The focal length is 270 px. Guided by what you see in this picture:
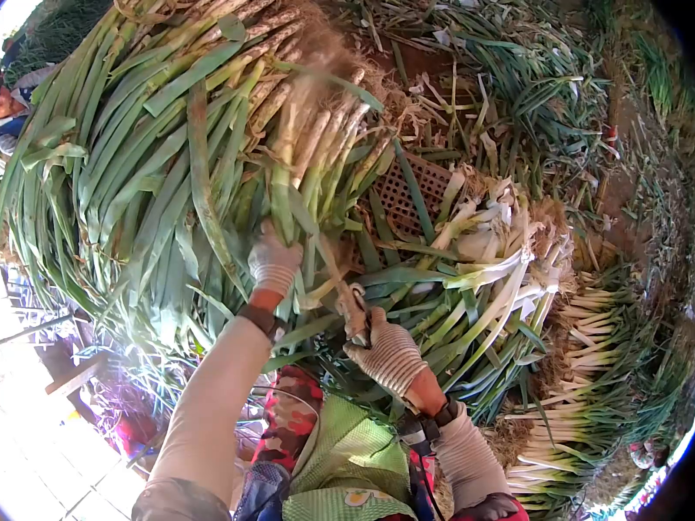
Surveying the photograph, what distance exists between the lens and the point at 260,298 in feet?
1.23

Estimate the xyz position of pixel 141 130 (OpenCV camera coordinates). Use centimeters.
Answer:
(-30.7, -19.5, 27.6)

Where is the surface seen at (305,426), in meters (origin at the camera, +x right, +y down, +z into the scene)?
(-0.086, 0.373, 0.510)

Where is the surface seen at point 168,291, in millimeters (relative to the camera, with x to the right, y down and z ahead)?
(-304, 56, 382)

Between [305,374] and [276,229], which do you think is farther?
[305,374]

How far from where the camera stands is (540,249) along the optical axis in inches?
23.34

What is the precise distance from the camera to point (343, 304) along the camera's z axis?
37.9 centimetres

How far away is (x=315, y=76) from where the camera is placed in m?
0.44

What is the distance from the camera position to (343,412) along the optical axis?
589mm

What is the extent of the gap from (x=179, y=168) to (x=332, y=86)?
1.219 ft

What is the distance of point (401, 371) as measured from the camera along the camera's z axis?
0.31 meters

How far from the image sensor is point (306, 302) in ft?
1.66

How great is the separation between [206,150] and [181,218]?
0.10 meters

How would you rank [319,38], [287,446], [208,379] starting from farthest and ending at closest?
[287,446] → [319,38] → [208,379]

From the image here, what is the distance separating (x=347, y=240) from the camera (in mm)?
696

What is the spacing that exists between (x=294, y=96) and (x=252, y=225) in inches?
10.33

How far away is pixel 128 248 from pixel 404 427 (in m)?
0.47

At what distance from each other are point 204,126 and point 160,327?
15.30 inches

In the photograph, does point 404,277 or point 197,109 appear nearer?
point 197,109

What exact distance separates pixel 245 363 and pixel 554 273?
0.70 metres

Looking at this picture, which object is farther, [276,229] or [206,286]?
[206,286]

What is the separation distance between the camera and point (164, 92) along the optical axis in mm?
263

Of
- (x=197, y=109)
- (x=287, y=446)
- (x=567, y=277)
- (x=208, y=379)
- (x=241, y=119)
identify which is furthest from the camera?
(x=567, y=277)
